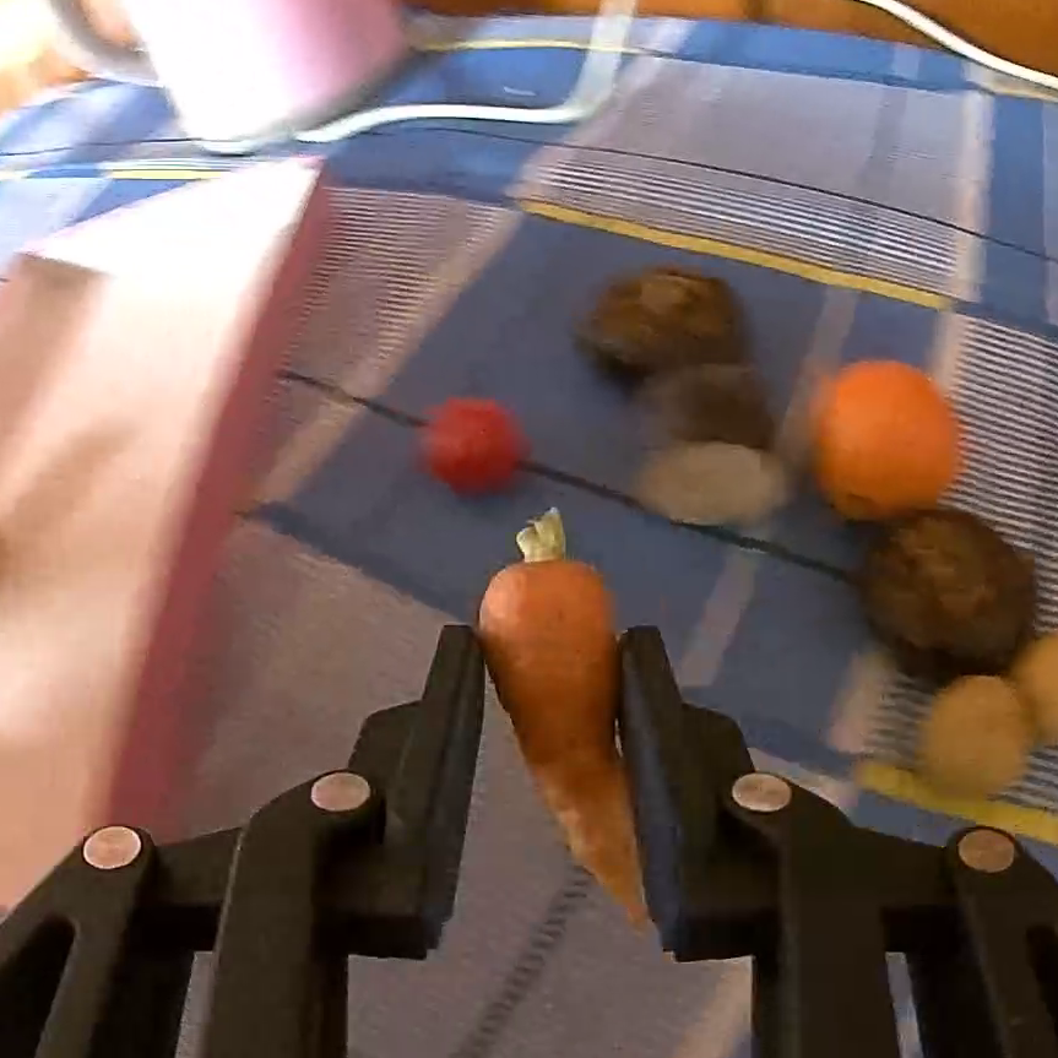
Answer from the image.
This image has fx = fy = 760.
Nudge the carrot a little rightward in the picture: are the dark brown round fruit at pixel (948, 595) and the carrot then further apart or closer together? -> Closer together.
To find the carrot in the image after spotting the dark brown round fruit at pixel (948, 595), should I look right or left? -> Left.
